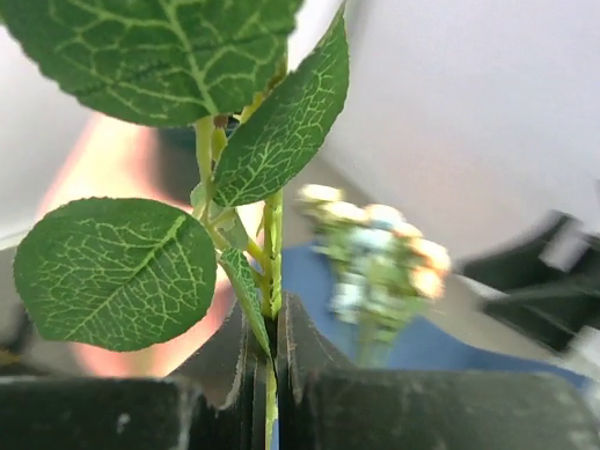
the point at (x=453, y=287) distance from viewpoint: 35.1 inches
depth order the point at (x=324, y=109) vs the point at (x=253, y=66) - farther: the point at (x=324, y=109)
farther one between the point at (x=556, y=324) and the point at (x=566, y=112): the point at (x=566, y=112)
the point at (x=462, y=50) depth: 31.9 inches
